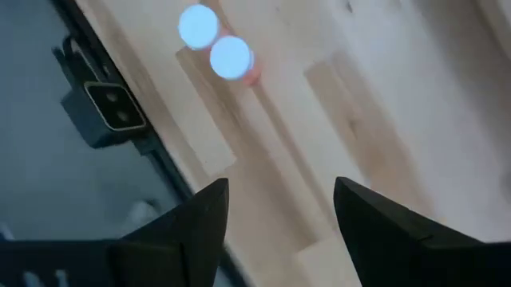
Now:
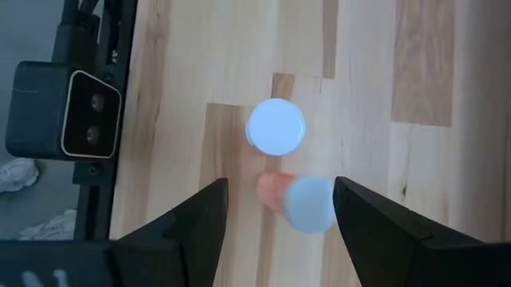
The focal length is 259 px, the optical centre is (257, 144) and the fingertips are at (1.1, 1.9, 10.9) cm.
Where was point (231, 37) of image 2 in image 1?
out of view
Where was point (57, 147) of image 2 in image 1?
[107, 128]
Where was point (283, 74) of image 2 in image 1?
out of view
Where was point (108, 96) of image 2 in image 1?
[116, 91]
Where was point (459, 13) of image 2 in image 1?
out of view
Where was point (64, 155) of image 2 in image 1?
[114, 131]
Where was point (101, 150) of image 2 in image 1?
[135, 122]
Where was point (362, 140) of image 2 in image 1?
out of view
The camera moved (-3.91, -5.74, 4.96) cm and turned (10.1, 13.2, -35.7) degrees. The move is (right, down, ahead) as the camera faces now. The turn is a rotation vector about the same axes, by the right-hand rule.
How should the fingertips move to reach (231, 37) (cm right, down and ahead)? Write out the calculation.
Same point in image 1: out of view, so can't triangulate
Depth ≈ 18.0 cm
Right of the camera = (x − centre x) × depth ÷ focal length = (231 − 257) × 18.0 ÷ 259 = -1.8 cm
Down from the camera = (y − centre y) × depth ÷ focal length = (37 − 144) × 18.0 ÷ 259 = -7.4 cm
From the fingertips = (right, down, depth) − fingertips = (-1.8, -7.4, 18.0) − (1.1, 1.9, 10.9) = (-2.9, -9.3, 7.1) cm
Is that point where the fingertips would close? no
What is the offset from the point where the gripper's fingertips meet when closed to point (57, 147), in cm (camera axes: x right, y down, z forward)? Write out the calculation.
Same point in image 1: (107, 128)
Lens distortion: small
With the camera's turn undone = (107, 128) rotated by (-10.1, -13.2, 35.7) degrees = (55, 56)
Parallax in y = 56 − 147 = -91 px
Pixels from centre = 56 − 144 = -88 px
Depth = (focal length × move down − pixels from centre × move ahead) ÷ parallax = (259 × (-5.74) − (-88) × 4.96) ÷ (-91) = (-1486.66 − (-436.48)) ÷ (-91) = -1050.18 ÷ (-91) = 11.5 cm
Right of the camera = (x − centre x) × depth ÷ focal length = (57 − 257) × 11.5 ÷ 259 = -8.9 cm
Down from the camera = (y − centre y) × depth ÷ focal length = (147 − 144) × 11.5 ÷ 259 = 0.1 cm
From the fingertips = (right, down, depth) − fingertips = (-8.9, 0.1, 11.5) − (1.1, 1.9, 10.9) = (-10.0, -1.8, 0.6) cm
Is that point where the fingertips would close? no
